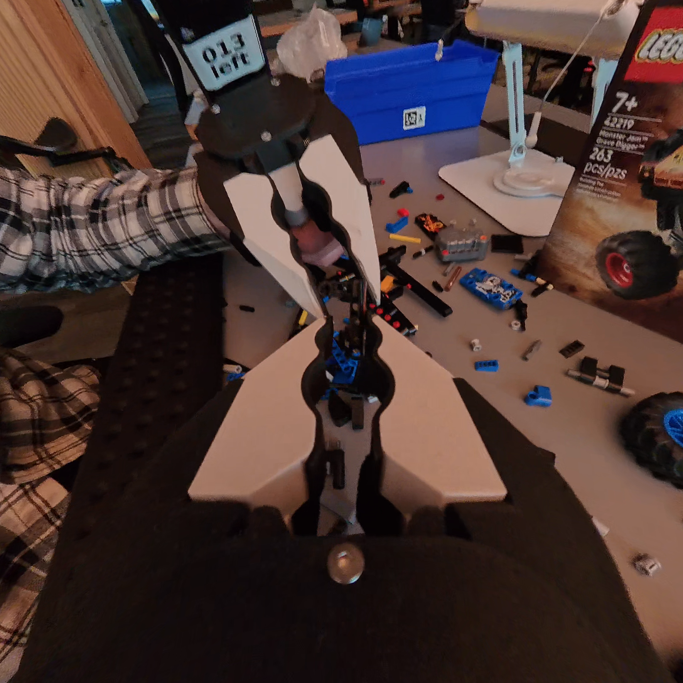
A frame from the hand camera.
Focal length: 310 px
Operator: What's the distance from my viewpoint to the point at (275, 407), in centimeters? Answer in JSON.
Robot: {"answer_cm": 8.3}
Operator: Say which is more distant from the camera: the point at (82, 496) or the point at (62, 582). Answer in JSON.
Robot: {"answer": "point at (82, 496)"}
Operator: At what distance from the camera does the point at (476, 485) appear, in centimeters? Answer in JSON.
Robot: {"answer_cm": 6.4}
Operator: how far apart the point at (62, 582) and the point at (82, 496)
Answer in centimeters. Answer in JSON.
Robot: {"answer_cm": 4.6}
Operator: Where along the depth axis is the point at (90, 469), counting from the camera, in centimeters? Answer in JSON.
Robot: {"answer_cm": 21.4}
Operator: closer one? the point at (595, 383) / the point at (7, 215)
Answer in JSON.
Robot: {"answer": "point at (595, 383)"}
